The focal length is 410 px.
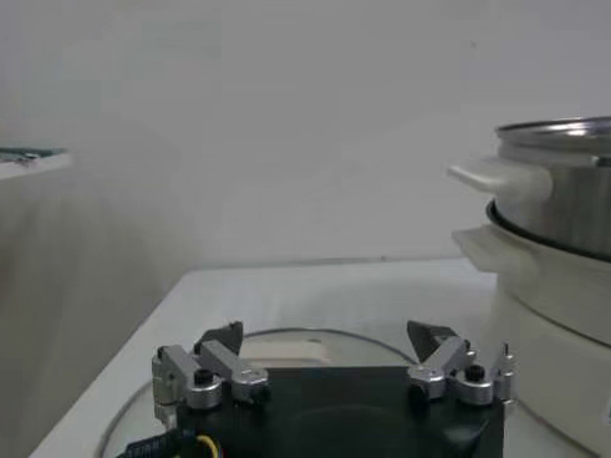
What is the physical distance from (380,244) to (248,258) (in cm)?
22.1

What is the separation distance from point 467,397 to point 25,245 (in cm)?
78.0

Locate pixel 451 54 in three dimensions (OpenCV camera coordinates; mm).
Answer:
(209, -251, 586)

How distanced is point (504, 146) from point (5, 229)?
0.777 m

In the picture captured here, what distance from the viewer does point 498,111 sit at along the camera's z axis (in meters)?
0.606

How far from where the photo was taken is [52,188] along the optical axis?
674mm

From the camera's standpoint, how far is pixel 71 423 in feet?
1.144

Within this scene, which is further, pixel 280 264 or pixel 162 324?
pixel 280 264

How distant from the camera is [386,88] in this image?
0.605 m

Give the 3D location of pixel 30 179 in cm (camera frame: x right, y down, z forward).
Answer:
(-45.6, -8.1, 67.2)

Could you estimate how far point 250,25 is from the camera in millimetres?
589

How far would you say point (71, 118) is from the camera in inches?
25.18

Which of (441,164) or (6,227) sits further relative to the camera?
(6,227)

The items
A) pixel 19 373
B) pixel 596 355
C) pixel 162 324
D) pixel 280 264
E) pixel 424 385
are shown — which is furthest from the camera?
pixel 19 373

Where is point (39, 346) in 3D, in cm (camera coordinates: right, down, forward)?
(-50.4, 22.2, 76.3)

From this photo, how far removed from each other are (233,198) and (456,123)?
0.363 m

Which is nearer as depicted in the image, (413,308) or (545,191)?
(545,191)

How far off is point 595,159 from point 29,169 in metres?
0.560

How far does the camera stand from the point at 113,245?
2.287ft

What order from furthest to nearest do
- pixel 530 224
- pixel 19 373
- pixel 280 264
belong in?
1. pixel 19 373
2. pixel 280 264
3. pixel 530 224

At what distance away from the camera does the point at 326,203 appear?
0.658 m

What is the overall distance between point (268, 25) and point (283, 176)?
218 mm

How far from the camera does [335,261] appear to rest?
68.3 centimetres
